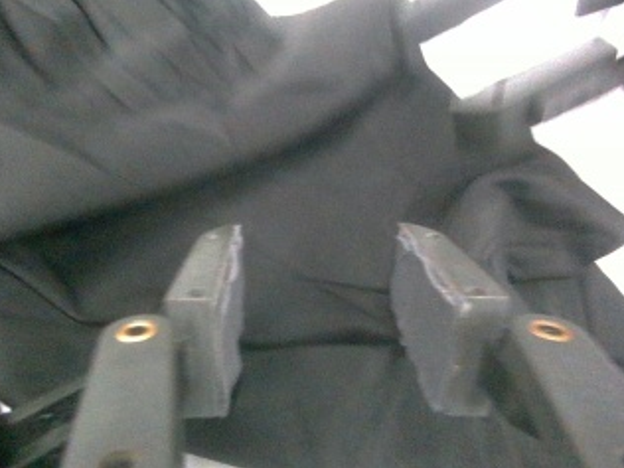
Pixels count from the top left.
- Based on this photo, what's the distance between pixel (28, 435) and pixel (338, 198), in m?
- 0.126 m
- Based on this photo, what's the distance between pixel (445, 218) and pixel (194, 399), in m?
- 0.137 m
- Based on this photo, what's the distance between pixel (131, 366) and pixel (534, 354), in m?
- 0.058 m
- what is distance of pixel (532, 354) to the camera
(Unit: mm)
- 64 mm
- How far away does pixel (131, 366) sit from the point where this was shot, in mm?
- 60 mm
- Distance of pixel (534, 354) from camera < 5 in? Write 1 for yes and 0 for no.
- 1
